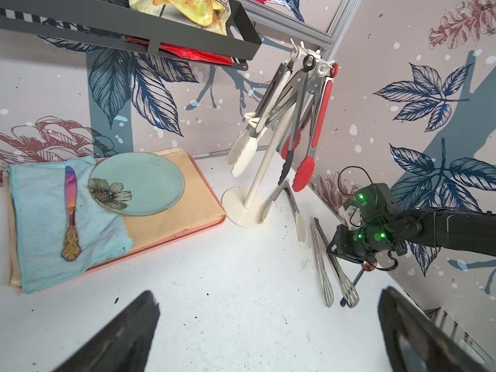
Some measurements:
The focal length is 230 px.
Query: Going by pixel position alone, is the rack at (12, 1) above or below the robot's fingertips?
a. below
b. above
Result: b. above
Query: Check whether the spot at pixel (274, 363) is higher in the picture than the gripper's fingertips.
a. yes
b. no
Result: b. no
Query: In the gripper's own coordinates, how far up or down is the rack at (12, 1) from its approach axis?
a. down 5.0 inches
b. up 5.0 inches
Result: b. up 5.0 inches
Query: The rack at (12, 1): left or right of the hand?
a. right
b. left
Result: b. left
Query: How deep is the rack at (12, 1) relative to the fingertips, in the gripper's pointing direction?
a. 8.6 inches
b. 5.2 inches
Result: a. 8.6 inches
